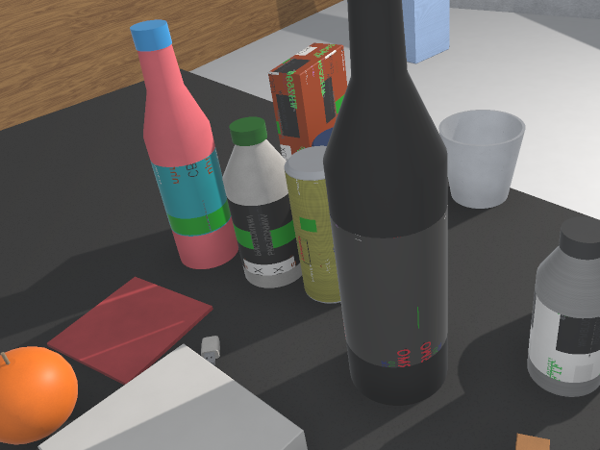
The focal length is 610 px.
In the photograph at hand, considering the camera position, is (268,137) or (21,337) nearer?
(21,337)

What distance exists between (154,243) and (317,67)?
0.839ft

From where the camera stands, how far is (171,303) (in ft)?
1.89

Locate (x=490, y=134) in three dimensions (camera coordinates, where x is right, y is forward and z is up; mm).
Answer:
(210, 661, 100)

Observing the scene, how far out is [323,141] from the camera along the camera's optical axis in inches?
22.61

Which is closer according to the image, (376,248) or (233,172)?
(376,248)

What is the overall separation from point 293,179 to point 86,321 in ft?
0.79

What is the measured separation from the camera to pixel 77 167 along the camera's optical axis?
2.802 feet

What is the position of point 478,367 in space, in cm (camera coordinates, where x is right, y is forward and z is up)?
(13.7, 46.1, -11.0)

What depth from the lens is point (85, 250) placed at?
2.224 feet

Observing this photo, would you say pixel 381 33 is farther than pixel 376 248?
No

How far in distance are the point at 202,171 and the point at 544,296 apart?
0.32m

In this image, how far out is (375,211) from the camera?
0.35m

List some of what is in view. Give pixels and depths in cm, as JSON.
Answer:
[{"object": "plug", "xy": [211, 349], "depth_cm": 50.7}, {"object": "tile", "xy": [130, 329], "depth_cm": 55.3}, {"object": "bottle", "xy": [261, 207], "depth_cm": 53.0}, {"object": "cup", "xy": [481, 164], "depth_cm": 60.3}]

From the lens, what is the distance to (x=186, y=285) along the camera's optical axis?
0.60 meters

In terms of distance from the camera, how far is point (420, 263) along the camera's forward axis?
1.232 feet

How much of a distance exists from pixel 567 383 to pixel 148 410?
297 millimetres

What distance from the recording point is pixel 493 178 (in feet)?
2.01
